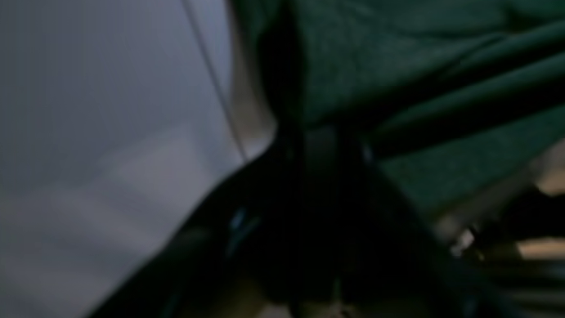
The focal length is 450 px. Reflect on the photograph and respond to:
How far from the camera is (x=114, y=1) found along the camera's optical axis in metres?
0.21

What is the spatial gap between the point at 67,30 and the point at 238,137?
89 millimetres

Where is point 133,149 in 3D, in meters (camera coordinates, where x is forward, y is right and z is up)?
(0.209, -0.068, 0.004)

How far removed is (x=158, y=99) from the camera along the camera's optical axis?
0.22 metres

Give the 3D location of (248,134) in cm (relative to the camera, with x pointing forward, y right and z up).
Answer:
(23.2, -1.7, 1.2)

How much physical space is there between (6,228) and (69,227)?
23 millimetres

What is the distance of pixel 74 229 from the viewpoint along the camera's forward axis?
19.6cm

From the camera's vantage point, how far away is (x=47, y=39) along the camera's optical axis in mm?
200

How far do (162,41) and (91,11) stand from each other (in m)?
0.03

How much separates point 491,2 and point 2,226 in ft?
1.02

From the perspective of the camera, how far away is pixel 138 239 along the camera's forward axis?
8.07 inches

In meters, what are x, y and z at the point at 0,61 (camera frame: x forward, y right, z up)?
(0.192, -0.116, 0.040)

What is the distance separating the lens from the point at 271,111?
0.23 m

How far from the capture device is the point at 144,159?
8.29 inches

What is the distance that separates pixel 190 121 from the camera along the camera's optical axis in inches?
8.70

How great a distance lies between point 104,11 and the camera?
0.21 meters
